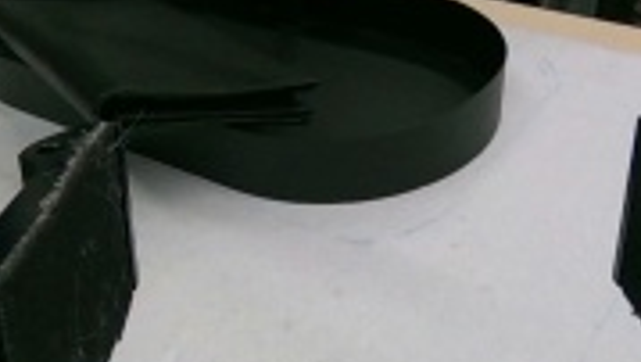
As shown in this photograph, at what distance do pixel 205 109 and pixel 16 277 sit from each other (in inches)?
9.38

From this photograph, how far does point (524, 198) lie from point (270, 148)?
0.101 metres

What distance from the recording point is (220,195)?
0.318 meters

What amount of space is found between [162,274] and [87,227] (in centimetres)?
19.0

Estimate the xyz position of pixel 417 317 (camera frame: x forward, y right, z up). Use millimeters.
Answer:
(255, 32, -45)

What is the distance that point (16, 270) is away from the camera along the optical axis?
0.074 m

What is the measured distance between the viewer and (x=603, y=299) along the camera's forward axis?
0.839 feet

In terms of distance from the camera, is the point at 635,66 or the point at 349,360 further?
the point at 635,66

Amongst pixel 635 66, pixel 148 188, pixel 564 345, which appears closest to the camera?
pixel 564 345

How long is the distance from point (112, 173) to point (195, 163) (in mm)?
221

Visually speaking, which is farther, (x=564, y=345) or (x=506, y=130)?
(x=506, y=130)

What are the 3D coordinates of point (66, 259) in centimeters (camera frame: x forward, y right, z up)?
(8.6, -2.8, -0.9)

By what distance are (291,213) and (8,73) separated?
0.554 feet

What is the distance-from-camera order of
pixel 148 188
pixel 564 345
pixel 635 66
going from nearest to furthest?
pixel 564 345
pixel 148 188
pixel 635 66

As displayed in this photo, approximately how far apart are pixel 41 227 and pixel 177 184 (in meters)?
0.248

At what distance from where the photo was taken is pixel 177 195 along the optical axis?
0.320m

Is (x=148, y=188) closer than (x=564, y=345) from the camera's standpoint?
No

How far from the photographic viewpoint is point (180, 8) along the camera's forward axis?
48.3cm

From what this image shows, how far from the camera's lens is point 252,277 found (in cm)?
27.5

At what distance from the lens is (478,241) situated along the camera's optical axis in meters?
0.284

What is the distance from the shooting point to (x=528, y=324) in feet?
0.815

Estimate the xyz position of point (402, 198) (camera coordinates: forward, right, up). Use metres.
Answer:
(0.309, 0.032, -0.007)

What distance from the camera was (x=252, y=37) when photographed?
1.456ft
